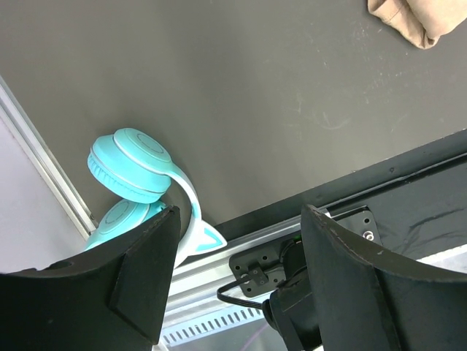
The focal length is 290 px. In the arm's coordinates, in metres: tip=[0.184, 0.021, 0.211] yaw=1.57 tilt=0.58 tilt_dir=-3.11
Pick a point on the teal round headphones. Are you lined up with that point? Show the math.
Teal round headphones: pixel (132, 164)
Going straight down, the gripper lands at: (244, 143)
Offset right in the image ≈ -0.108 m
Offset up in the image ≈ -0.007 m
Image right, in the arm's axes = (cos(yaw), sin(yaw)) = (cos(1.57), sin(1.57)) = (0.001, 1.000)
Image up, in the arm's axes = (-sin(yaw), cos(yaw)) = (-1.000, 0.001)
Move = offset right × image right + offset up × image up = -0.108 × (0.001, 1.000) + (-0.007) × (-1.000, 0.001) = (0.007, -0.108) m
Target = tip + move = (0.184, 0.021) + (0.007, -0.108) = (0.191, -0.087) m
Distance to move = √(0.007² + (-0.108)²) = 0.108 m
Lined up (within 0.02 m)? 0.108 ≥ 0.02, so no
